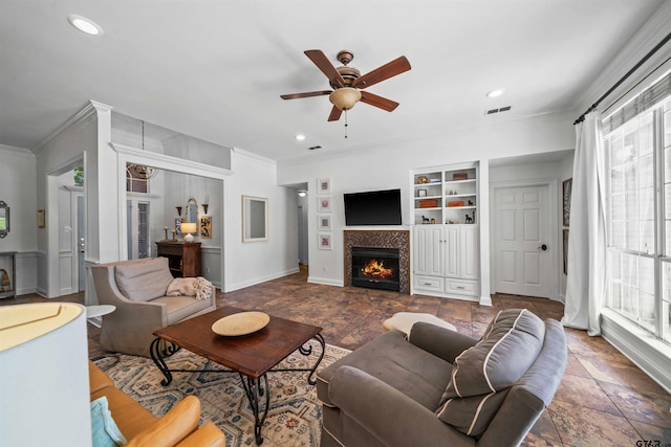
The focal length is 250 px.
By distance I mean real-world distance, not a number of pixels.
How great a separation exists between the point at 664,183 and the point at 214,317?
3.99m

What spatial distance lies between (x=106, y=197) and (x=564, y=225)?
6436mm

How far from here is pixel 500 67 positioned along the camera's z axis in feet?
8.12

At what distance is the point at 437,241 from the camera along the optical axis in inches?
173

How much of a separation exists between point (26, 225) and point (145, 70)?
4.79m

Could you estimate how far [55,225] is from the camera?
14.3ft

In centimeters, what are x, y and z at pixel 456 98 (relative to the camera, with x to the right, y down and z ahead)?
(148, -153, 309)

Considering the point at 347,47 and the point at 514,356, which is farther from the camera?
the point at 347,47

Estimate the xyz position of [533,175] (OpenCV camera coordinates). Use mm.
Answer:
(3277, -800, 4195)

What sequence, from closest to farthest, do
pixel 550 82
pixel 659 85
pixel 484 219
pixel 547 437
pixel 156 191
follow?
1. pixel 547 437
2. pixel 659 85
3. pixel 550 82
4. pixel 484 219
5. pixel 156 191

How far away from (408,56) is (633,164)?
7.96ft

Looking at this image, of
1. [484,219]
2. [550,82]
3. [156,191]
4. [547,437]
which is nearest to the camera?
[547,437]

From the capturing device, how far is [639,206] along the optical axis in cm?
239

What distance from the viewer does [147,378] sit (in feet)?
7.05

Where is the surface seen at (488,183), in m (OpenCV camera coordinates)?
(2.46, -0.64, 4.09)

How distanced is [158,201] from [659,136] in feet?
27.4

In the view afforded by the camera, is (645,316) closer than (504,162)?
Yes

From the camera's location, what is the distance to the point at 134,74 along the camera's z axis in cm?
252

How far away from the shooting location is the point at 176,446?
0.87 m

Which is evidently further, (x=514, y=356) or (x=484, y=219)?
(x=484, y=219)

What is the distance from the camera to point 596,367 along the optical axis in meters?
2.25

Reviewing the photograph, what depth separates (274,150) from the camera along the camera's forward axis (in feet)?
16.7

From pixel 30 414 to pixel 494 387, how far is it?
1.15 metres
